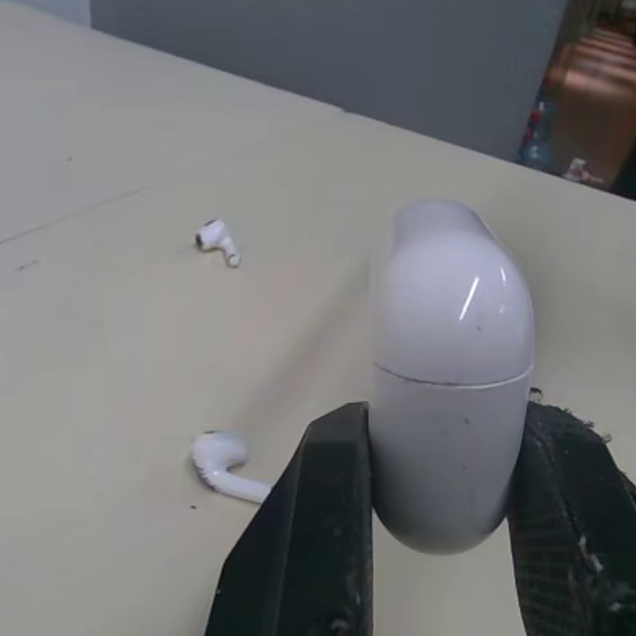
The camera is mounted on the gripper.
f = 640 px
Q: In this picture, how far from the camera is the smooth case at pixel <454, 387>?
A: The depth is 71 millimeters.
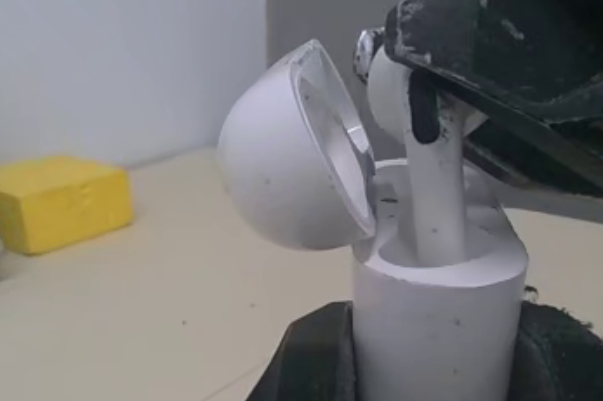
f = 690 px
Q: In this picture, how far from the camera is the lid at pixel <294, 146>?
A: The depth is 72 millimeters.
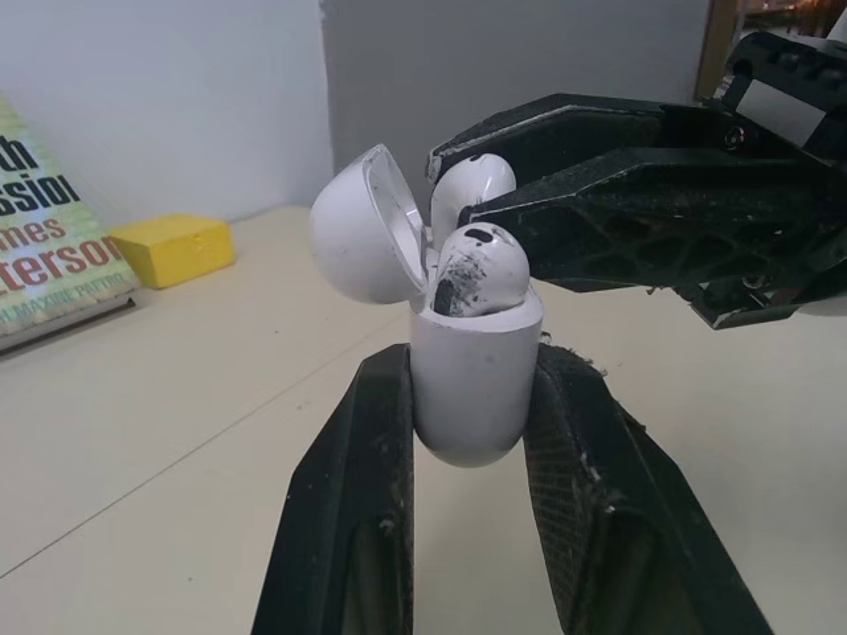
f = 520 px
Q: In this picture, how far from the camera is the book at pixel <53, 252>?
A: The depth is 452 millimeters.
